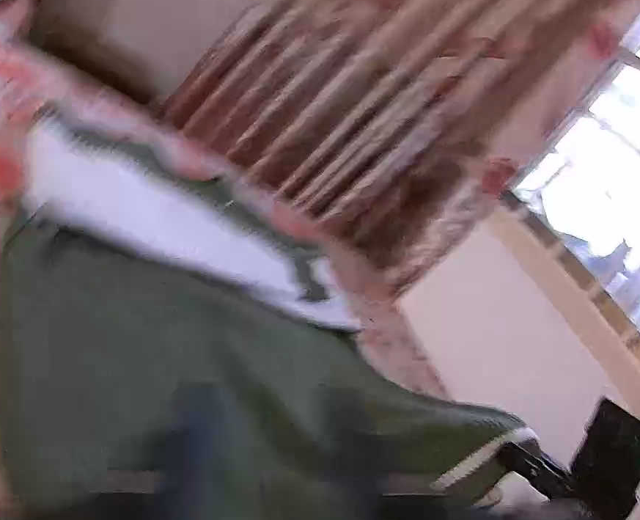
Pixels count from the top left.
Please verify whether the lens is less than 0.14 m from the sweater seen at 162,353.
no
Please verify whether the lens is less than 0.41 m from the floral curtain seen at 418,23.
no
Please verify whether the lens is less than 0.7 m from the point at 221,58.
no
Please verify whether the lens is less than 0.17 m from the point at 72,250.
no
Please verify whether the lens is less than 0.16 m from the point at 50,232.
no
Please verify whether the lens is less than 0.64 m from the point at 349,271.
no
